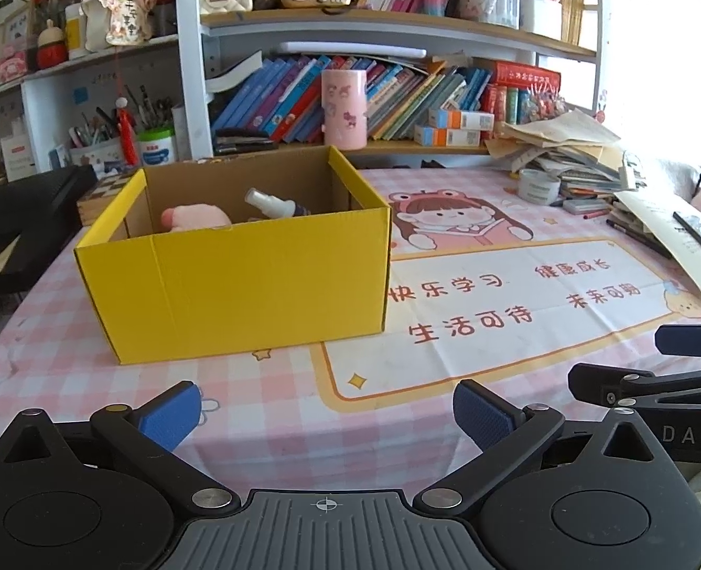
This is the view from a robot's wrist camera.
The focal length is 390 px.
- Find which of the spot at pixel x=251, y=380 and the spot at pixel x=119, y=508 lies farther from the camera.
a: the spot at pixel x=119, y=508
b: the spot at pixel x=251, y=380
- b
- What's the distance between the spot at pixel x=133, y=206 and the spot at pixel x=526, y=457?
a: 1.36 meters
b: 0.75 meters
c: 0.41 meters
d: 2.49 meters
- c
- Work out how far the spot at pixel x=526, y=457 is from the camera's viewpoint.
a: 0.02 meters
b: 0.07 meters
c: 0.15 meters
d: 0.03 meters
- b
